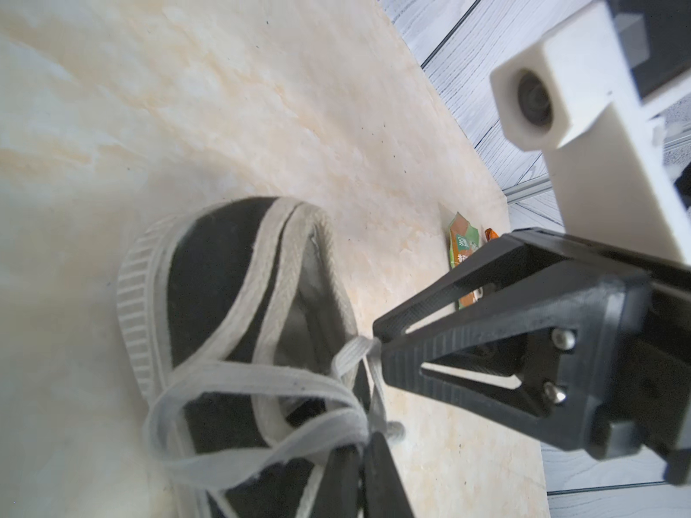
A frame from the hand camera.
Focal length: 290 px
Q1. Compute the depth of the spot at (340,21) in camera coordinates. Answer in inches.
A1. approx. 12 in

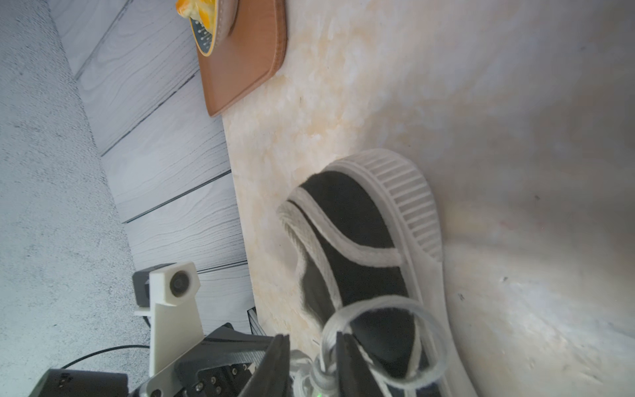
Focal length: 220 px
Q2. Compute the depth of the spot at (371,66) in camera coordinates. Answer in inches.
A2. approx. 6 in

